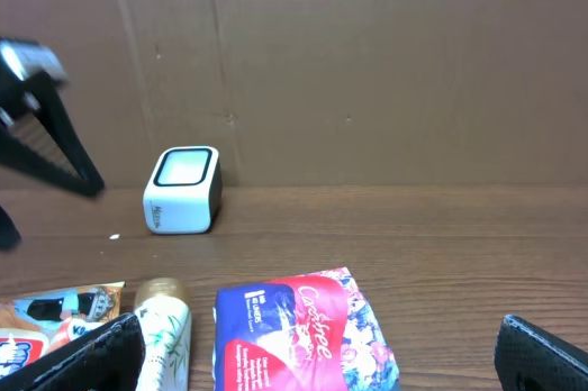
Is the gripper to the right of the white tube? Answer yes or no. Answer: Yes.
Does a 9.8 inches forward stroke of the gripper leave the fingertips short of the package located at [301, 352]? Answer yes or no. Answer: No.
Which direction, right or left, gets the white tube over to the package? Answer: right
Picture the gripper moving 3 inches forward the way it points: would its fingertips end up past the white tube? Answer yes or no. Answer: No.
